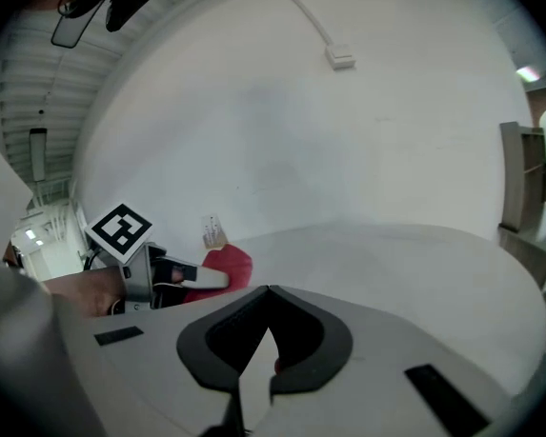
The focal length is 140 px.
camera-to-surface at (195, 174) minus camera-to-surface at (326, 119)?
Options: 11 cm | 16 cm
16 cm
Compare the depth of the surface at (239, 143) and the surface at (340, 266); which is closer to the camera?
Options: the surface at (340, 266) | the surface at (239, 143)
the surface at (340, 266)
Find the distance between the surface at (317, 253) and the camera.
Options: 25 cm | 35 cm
35 cm
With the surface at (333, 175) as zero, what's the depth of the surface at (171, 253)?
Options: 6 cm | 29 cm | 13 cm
29 cm
